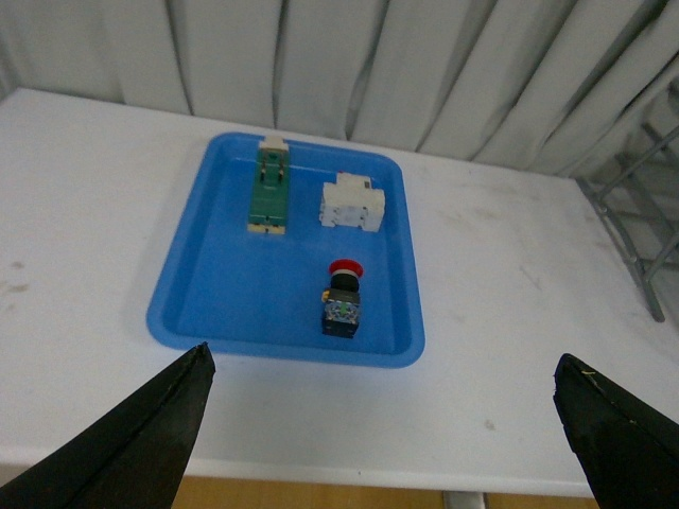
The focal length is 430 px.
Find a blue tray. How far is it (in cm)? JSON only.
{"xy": [213, 308], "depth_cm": 42.2}
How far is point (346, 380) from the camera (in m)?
0.403
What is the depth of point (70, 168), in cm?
50.8
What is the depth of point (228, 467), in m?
0.335
